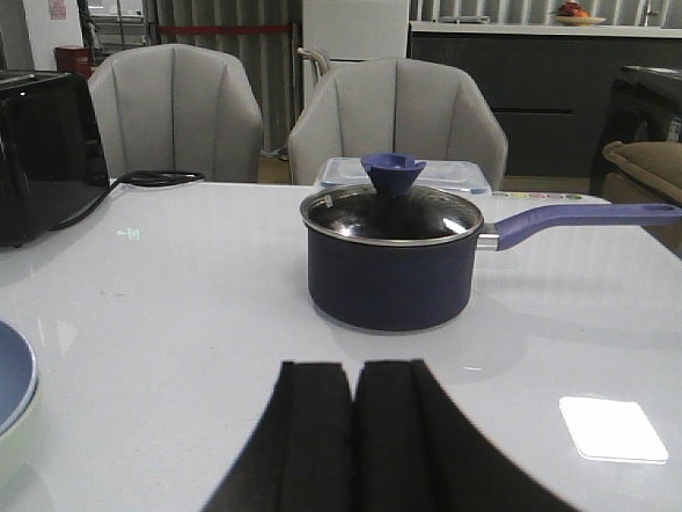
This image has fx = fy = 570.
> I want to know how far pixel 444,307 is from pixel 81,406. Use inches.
Just about 11.8 in.
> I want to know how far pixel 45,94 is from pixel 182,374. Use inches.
Just about 17.0 in.
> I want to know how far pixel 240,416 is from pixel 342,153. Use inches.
Just about 39.4 in.
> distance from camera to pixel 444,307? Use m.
Approximately 0.508 m.
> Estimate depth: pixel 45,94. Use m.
It's about 0.680 m away.
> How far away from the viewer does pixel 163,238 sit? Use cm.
Depth: 70.1 cm.
